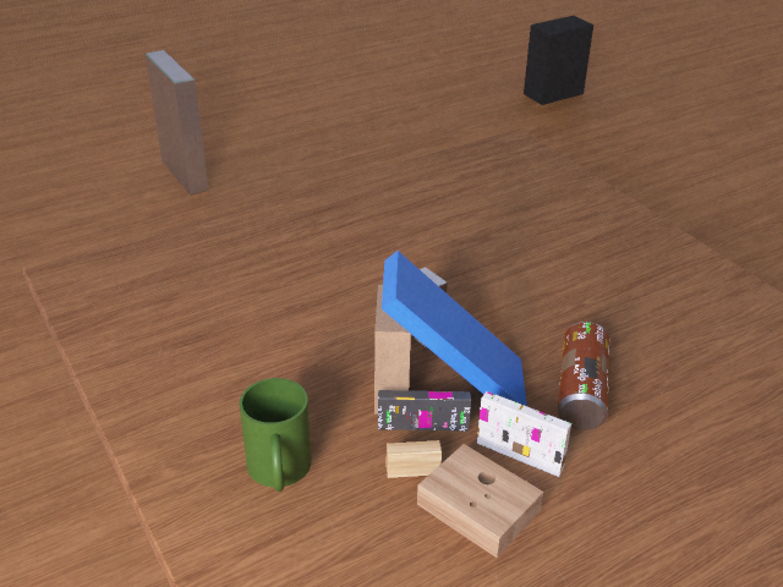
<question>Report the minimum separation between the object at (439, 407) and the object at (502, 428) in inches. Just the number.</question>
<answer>0.6</answer>
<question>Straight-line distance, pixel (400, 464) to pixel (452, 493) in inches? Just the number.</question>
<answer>2.7</answer>
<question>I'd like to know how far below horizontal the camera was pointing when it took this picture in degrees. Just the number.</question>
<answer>36</answer>
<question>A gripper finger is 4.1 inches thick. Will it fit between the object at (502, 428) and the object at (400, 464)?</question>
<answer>nope</answer>
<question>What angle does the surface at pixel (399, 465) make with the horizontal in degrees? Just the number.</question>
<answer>90</answer>
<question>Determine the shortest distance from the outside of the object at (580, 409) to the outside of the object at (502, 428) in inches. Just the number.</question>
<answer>2.1</answer>
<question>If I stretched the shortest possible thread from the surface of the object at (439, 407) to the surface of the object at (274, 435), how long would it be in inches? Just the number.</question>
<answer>3.2</answer>
